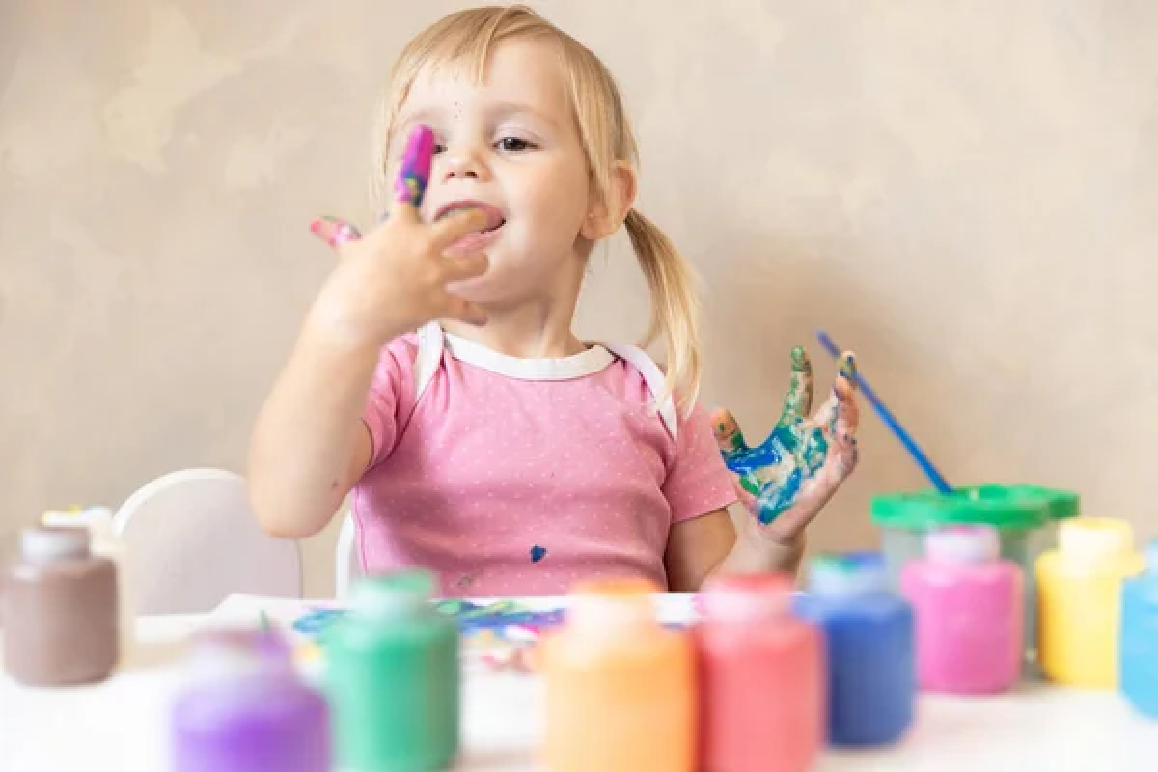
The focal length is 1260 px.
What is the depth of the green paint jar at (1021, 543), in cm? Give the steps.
Edges: (869, 509), (1080, 509)
Actual size ≈ 11.1 cm
Apparent size = 1080 - 869 = 211 px
Distance = focal length · actual size / apparent size = 1260 · 11.1 / 211 = 66.3 cm
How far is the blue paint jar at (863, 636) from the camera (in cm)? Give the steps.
Edges: (841, 552), (886, 744)
Actual size ≈ 8.2 cm
Apparent size = √((886 - 841)² + (744 - 552)²) = 197 px
Distance = focal length · actual size / apparent size = 1260 · 8.2 / 197 = 52.4 cm
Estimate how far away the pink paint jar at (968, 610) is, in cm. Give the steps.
Edges: (961, 525), (961, 693)
Actual size ≈ 8.0 cm
Apparent size = 693 - 525 = 168 px
Distance = focal length · actual size / apparent size = 1260 · 8.0 / 168 = 60.0 cm
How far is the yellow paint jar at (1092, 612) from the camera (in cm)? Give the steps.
Edges: (1092, 517), (1083, 687)
Actual size ≈ 8.4 cm
Apparent size = √((1092 - 1083)² + (687 - 517)²) = 170 px
Distance = focal length · actual size / apparent size = 1260 · 8.4 / 170 = 62.3 cm
